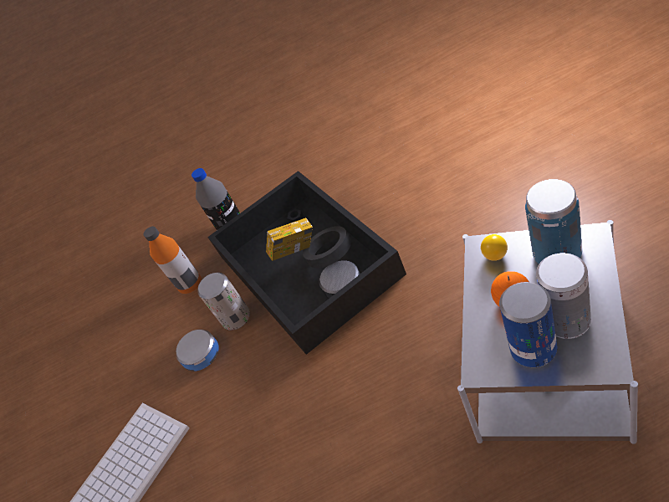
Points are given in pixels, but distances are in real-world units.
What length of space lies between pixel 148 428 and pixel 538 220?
0.828 meters

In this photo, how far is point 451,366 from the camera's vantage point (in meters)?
1.204

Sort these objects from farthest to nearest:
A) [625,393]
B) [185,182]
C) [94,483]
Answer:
[185,182] → [94,483] → [625,393]

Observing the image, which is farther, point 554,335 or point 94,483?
point 94,483

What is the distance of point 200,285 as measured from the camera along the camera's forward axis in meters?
1.361

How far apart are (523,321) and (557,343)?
5.13 inches

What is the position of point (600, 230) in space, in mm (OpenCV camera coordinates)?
(424, -33, 1074)

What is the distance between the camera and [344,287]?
4.267 ft

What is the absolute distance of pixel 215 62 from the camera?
2.189 meters

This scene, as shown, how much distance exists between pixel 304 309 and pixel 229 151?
640mm

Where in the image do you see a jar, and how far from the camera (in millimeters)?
(554,219), 969 millimeters

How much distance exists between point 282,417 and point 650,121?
0.979 metres

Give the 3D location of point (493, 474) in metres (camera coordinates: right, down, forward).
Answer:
(0.250, 0.351, 1.057)

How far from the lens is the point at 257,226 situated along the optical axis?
61.97 inches

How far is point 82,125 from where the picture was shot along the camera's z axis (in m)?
2.200

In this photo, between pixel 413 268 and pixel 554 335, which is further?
pixel 413 268

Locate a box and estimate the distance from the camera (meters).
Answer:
[288,238], 1.389 meters

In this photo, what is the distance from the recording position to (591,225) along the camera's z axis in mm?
1086

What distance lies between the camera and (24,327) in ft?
5.380
